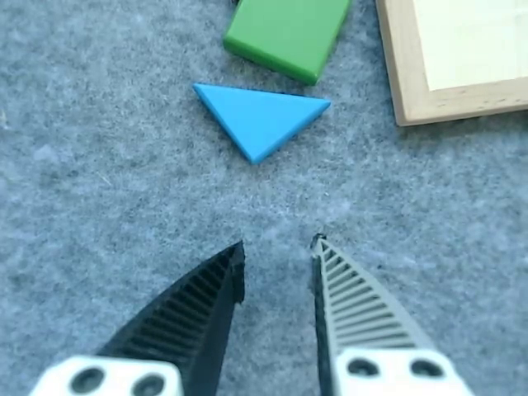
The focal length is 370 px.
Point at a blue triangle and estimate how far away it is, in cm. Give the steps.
Position in the image: (260, 118)
Edge pixels: (253, 163), (262, 90)
Size in the image = sqrt((262 - 253)^2 + (163 - 90)^2) = 74 px
Physical size ≈ 2.4 cm
Depth = focal length * physical size / size in the image = 370 * 2.4 / 74 = 12.0 cm
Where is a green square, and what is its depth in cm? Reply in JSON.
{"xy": [286, 34], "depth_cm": 12.2}
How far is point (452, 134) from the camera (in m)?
0.129
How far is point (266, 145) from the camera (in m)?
0.121
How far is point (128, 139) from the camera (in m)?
0.129
